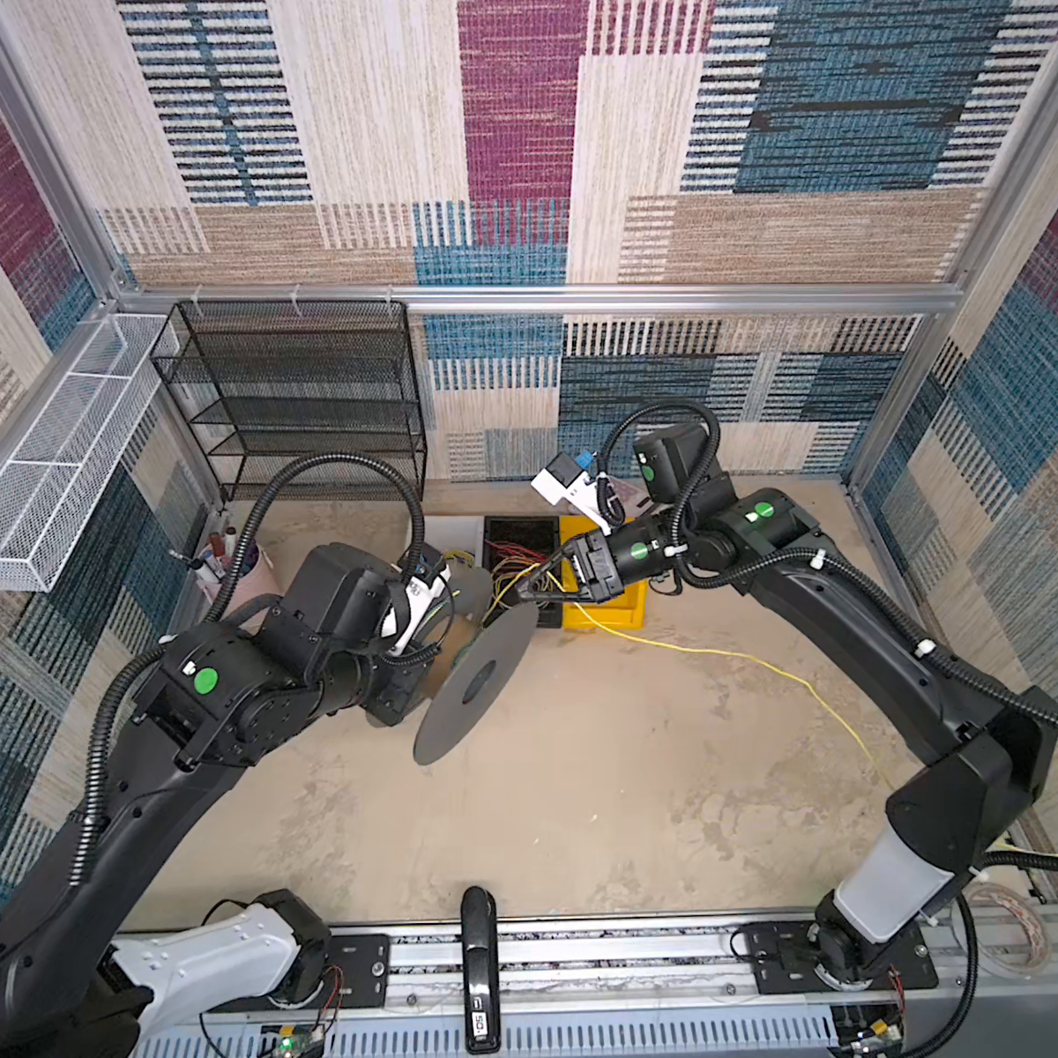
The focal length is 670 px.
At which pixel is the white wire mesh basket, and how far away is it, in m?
(26, 526), 0.718 m
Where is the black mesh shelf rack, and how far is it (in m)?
(254, 378), 1.085 m
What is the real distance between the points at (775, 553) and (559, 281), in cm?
61.9
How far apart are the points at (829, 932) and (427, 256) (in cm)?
94.3
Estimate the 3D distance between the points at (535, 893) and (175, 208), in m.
0.980
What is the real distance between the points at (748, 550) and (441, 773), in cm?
54.4
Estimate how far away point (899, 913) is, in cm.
59.2
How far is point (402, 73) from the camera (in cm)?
76.3
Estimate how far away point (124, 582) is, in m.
0.970
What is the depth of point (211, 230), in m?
0.899
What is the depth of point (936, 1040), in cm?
69.3
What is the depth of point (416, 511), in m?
0.508
